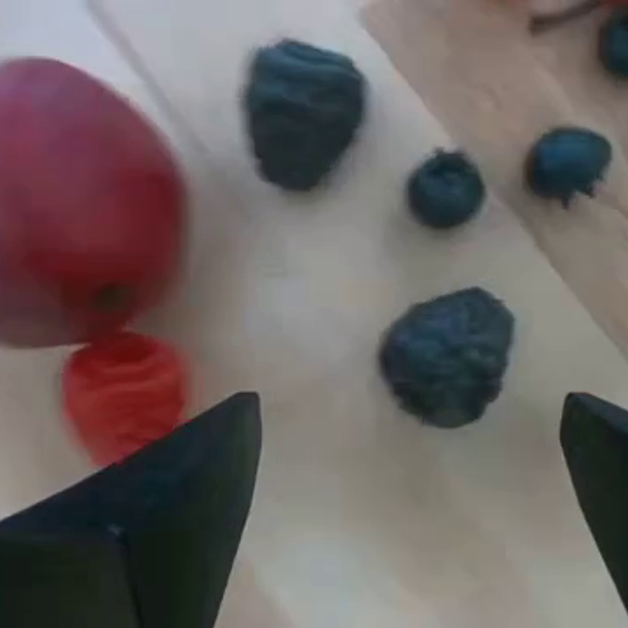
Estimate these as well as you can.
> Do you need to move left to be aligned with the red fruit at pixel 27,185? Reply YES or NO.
YES
